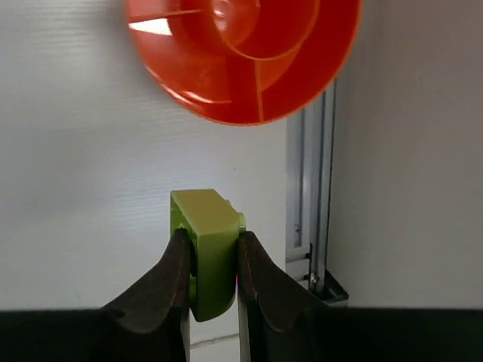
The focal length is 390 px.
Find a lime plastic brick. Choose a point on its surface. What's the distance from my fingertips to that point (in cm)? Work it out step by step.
Where the fingertips would meet: at (215, 235), depth ≈ 14.9 cm
Lime plastic brick: at (212, 223), depth ≈ 13.0 cm
Ahead = object depth − fingertip depth = 13.0 − 14.9 = -1.9 cm
Right of the fingertips ≈ -0.1 cm
Down from the fingertips ≈ -0.7 cm
Straight-line distance = √(ahead² + right² + down²) = √((-1.9)² + (-0.1)² + (-0.7)²) = 2.0 cm
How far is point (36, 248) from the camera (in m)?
0.35
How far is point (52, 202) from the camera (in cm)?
33.5
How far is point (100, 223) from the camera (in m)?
0.35
